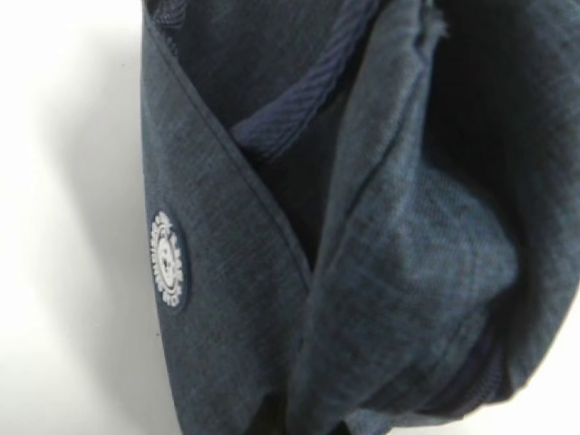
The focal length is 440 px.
Query: distance the surface at (139, 186) and the surface at (21, 23)
Give it in inches. Number only.
Result: 6
Query: For this image, determine the depth of the surface at (114, 319). Give it in inches. Number only.
Result: 9
Query: Is the surface at (21, 23) further back in the scene than the surface at (83, 196)?
Result: yes
Query: Could you check which is nearer to the camera, the surface at (139, 186) or the surface at (156, 320)?
Result: surface at (156, 320)
Query: What distance separates the surface at (8, 401) from the camera in inches? Number only.
Result: 7
Query: Distance of the surface at (43, 329) from the lens in inches? Number only.
Result: 8
Query: Next, the distance between the surface at (114, 319) and the surface at (83, 196). Give it in inches. Number only.
Result: 3
